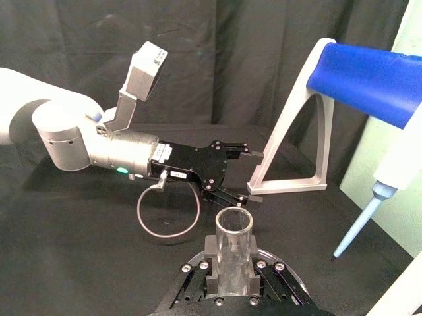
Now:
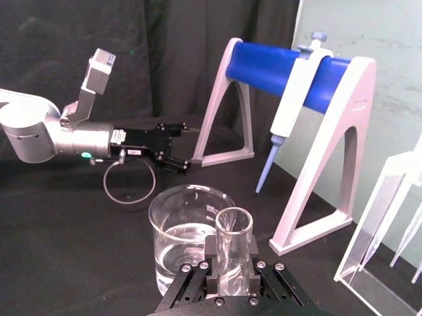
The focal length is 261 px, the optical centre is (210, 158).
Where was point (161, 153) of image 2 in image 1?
[211, 181]
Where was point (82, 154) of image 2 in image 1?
[118, 169]
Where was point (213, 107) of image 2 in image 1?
[285, 123]
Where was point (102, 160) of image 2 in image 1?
[142, 176]
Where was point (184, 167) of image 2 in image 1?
[238, 204]
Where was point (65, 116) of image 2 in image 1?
[102, 123]
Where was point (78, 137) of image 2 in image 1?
[114, 149]
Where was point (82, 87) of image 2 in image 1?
[121, 91]
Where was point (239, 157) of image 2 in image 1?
[306, 188]
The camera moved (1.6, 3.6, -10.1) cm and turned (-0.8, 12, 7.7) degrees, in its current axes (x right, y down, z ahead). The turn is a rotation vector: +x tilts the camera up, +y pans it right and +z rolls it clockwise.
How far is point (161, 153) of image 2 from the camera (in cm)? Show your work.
Match in image 1: (211, 181)
Lens distortion: small
Corrected for the turn = (211, 181) rotated by (0.8, -12, -7.7) degrees = (159, 181)
Parallax in y = 181 − 153 = 28 px
Pixels from centre = 181 − 158 = 23 px
Depth = (focal length × move down − pixels from centre × move ahead) ÷ parallax = (261 × 3.6 − 23 × (-10.1)) ÷ 28 = (939.6 − (-232.3)) ÷ 28 = 1171.9 ÷ 28 = 41.9 cm
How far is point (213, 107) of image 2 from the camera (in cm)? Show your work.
Match in image 1: (285, 123)
Lens distortion: small
Corrected for the turn = (285, 123) rotated by (0.8, -12, -7.7) degrees = (223, 115)
Parallax in x = 223 − 213 = 10 px
Pixels from centre = 223 − 210 = 13 px
Depth = (focal length × move right − pixels from centre × move ahead) ÷ parallax = (261 × 1.6 − 13 × (-10.1)) ÷ 10 = (417.6 − (-131.3)) ÷ 10 = 548.9 ÷ 10 = 54.9 cm
